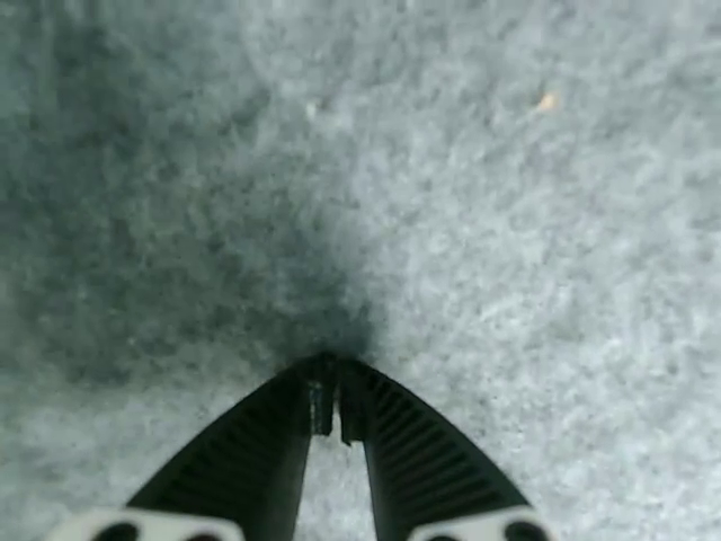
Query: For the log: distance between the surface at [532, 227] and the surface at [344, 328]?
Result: About 4.4 cm, straight-line.
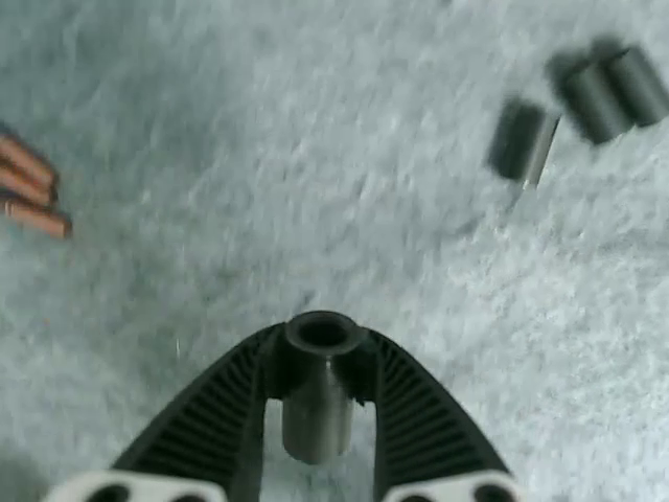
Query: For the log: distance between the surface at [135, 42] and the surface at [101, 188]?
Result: About 7.4 cm, straight-line.
